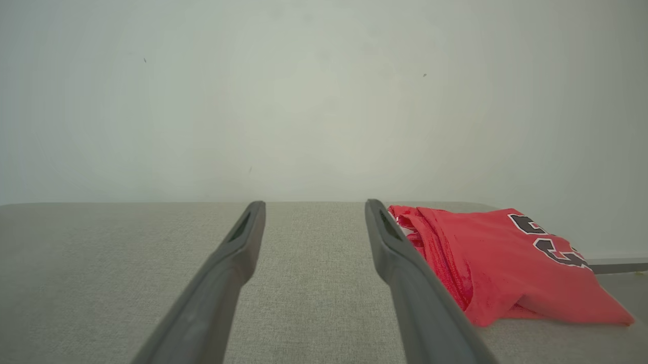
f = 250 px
1. is pixel (238, 52) more distant from the lens than pixel (341, 291)
Write 1 for yes and 0 for no.
1
2. How far off is pixel (124, 273) from whoever took this picture?
0.266m
3. Would pixel (253, 285) be more than 0.1m from the camera in this shot? Write 1 for yes and 0 for no.
1
4. Tell me the distance from the viewpoint to pixel (593, 42).
0.474m
5. What's the length of the vector from pixel (256, 62) to pixel (592, 58)?
0.682m
6. Can you tell how far pixel (592, 58) is from the camera?
0.487m
7. If I'm looking through this camera, how far away is pixel (256, 62)?
0.517m
